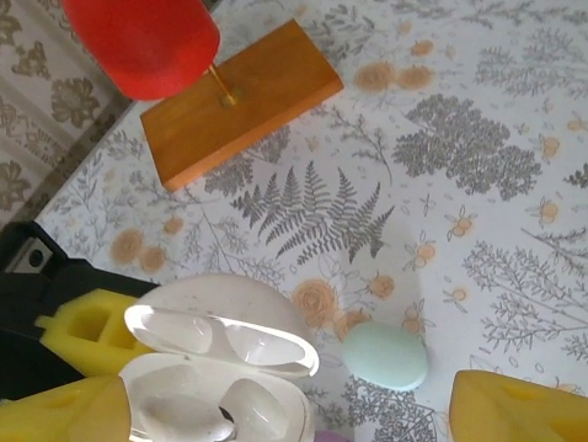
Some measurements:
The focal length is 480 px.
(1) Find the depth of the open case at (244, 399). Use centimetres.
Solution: Roughly 10.8 cm
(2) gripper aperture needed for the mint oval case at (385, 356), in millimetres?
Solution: Roughly 60 mm
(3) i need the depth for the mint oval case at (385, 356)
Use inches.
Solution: Roughly 12.8 in
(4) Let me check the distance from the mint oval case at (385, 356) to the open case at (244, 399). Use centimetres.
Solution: Roughly 23.8 cm
